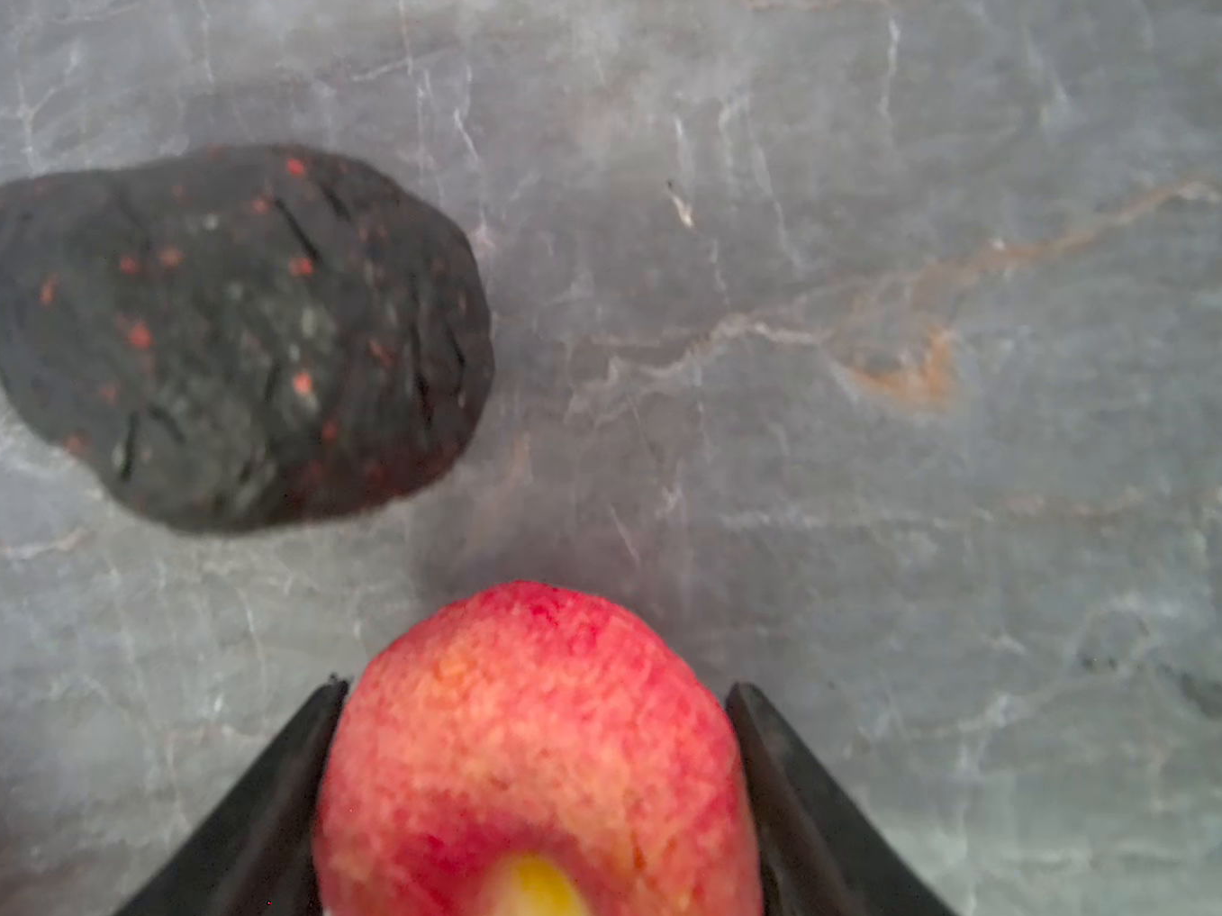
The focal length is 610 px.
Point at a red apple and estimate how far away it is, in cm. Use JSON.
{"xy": [533, 790], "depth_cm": 6.7}
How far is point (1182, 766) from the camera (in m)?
0.10
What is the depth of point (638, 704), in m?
0.07
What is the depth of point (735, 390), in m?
0.11
